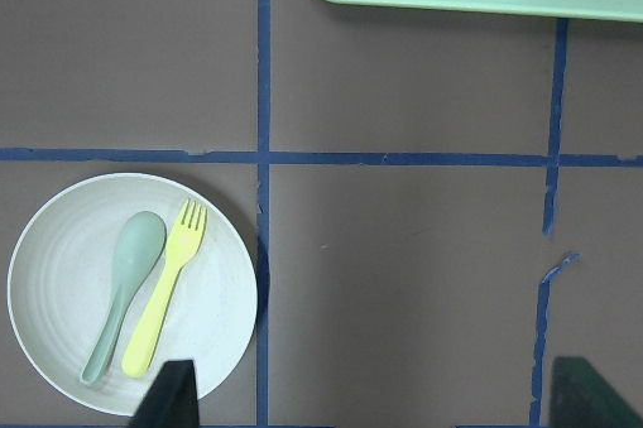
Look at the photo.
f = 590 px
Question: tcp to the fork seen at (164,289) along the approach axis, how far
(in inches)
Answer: Around 12.3 inches forward.

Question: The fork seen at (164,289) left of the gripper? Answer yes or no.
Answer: yes

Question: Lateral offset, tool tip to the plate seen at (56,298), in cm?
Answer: It comes to 24.7 centimetres left.

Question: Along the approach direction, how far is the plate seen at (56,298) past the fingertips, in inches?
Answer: Roughly 12.5 inches.

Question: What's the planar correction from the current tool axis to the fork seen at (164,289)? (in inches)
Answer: You'd move 6.0 inches left and 3.0 inches down.

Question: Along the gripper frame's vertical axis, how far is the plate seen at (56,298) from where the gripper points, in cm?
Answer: It's 8.5 centimetres down.

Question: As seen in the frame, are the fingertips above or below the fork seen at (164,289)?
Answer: The fingertips appear below the fork seen at (164,289) in the frame.

